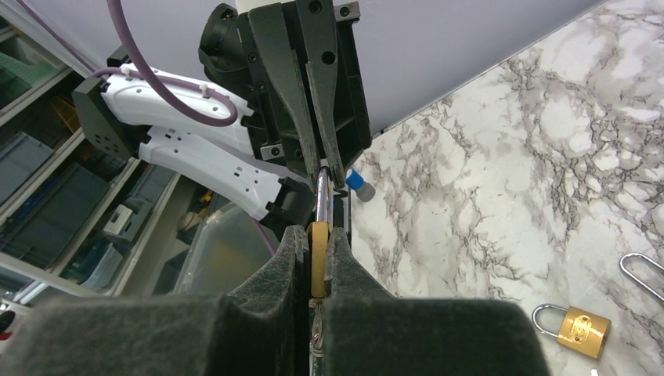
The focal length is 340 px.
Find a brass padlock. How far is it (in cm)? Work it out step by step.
Position in the image: (582, 334)
Edge pixels: (562, 344), (576, 308)
Size in pixels = √((576 − 562)² + (344 − 308)²) = 39 px
Real size ≈ 3.5 cm
Depth = focal length × real size / size in pixels = 340 × 3.5 / 39 = 30.5 cm
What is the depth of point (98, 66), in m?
0.670
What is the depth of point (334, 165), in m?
0.165
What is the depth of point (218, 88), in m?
0.374
